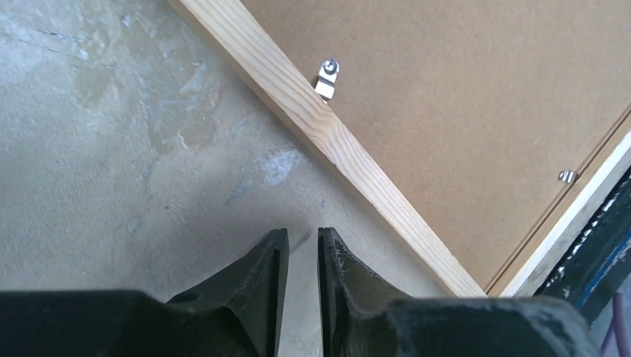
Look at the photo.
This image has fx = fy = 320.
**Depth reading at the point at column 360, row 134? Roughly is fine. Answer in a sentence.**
It's 6 in away.

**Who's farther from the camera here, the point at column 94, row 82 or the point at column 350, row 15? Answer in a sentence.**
The point at column 350, row 15 is the farther one.

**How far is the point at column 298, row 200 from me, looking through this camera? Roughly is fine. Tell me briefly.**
Approximately 6 in.

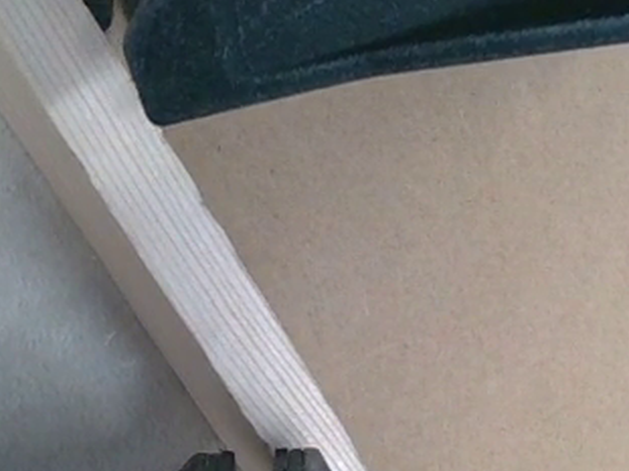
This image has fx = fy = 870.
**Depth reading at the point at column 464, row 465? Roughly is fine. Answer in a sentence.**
It's 7 in away.

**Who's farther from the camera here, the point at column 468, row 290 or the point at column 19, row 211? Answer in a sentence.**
The point at column 468, row 290 is the farther one.

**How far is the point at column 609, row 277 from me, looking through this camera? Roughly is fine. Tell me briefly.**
Approximately 8 in.

